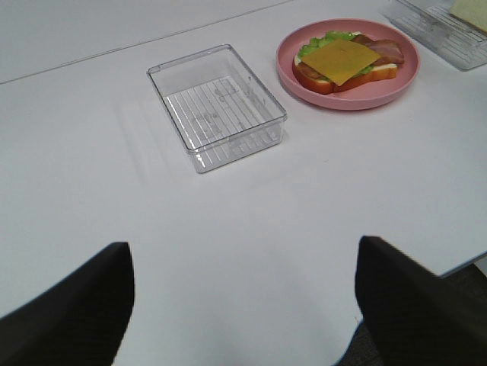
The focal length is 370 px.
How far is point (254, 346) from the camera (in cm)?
33.6
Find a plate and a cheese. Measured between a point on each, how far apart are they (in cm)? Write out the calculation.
Plate: pixel (373, 94), depth: about 54.4 cm
Cheese: pixel (338, 60), depth: about 55.6 cm
Gap in the image plane: about 7.0 cm
Depth gap = 55.6 - 54.4 = 1.2 cm
Straight-line distance = sqrt(gap in the image plane^2 + depth gap^2) = sqrt(7.0^2 + 1.2^2) = 7.1 cm
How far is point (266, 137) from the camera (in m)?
0.48
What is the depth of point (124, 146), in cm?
51.6
